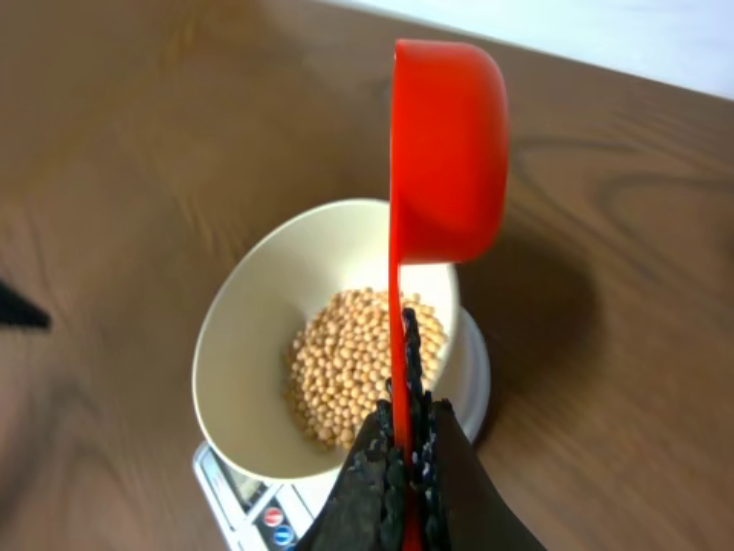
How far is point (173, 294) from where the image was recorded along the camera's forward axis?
1.712ft

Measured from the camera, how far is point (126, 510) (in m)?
0.408

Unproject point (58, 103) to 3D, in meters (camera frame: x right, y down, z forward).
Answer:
(-0.493, -0.277, 0.819)

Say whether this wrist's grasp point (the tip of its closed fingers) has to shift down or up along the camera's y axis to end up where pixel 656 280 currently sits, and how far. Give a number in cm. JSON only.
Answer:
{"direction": "up", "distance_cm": 3.1}

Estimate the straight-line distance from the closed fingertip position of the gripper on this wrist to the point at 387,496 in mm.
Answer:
28

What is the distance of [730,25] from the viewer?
11.73 inches

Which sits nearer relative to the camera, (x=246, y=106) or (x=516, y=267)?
(x=516, y=267)

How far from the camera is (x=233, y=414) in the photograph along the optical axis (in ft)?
0.991

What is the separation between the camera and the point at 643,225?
32.2cm

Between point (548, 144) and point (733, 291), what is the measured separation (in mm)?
179

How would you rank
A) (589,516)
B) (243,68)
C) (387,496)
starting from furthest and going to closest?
(243,68) > (589,516) > (387,496)

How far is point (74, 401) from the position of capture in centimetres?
50.9

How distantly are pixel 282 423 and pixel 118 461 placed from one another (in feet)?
0.692

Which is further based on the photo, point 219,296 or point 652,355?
point 219,296

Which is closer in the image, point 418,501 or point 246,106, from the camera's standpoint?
point 418,501

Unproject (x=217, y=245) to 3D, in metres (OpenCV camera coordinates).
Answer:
(-0.155, -0.031, 0.530)

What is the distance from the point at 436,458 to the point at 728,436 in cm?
25.5

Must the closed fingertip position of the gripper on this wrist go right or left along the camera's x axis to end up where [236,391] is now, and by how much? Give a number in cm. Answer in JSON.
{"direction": "left", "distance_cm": 8.6}

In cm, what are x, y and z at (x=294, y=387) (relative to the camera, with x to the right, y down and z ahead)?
(-4.8, 7.5, 33.4)

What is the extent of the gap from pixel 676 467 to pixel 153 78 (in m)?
0.903

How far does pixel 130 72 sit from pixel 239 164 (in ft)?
1.346

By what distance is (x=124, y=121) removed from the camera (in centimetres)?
81.4

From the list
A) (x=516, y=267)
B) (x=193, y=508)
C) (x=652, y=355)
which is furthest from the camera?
(x=193, y=508)

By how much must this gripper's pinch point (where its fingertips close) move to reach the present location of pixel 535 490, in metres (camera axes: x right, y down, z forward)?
(0.090, 0.087, 0.180)

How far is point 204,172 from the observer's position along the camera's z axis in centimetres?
61.9

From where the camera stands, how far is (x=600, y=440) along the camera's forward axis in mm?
272

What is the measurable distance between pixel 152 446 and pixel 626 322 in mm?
384
